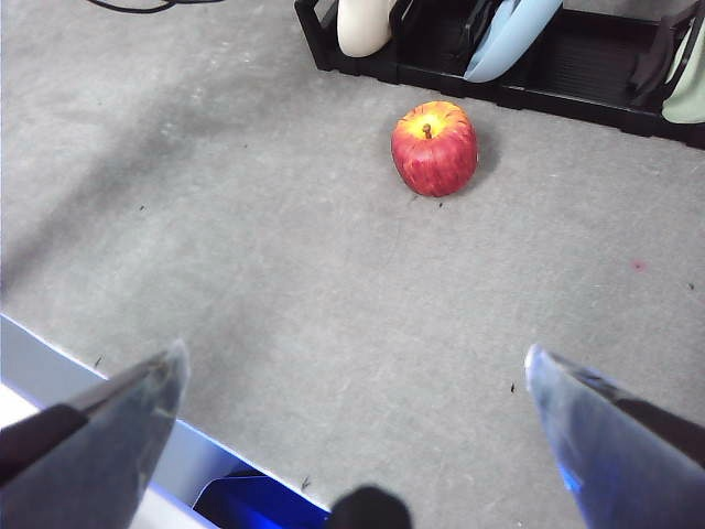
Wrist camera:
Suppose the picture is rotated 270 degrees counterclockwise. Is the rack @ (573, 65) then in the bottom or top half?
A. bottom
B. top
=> A.
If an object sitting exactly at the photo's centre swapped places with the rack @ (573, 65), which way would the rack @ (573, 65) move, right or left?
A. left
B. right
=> A.
